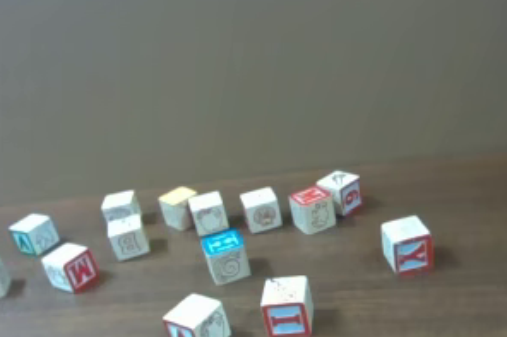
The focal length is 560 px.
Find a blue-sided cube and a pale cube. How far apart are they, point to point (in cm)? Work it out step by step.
Blue-sided cube: at (223, 243), depth ≈ 44.1 cm
Pale cube: at (196, 320), depth ≈ 36.4 cm
Offset in the image plane ≈ 5.0 cm
Depth offset = 44.1 - 36.4 = 7.7 cm
Distance = sqrt(offset in the image plane^2 + depth offset^2) = sqrt(5.0^2 + 7.7^2) = 9.2 cm
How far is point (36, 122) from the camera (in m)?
0.625
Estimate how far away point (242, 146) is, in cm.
61.4
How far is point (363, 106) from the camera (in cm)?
57.4
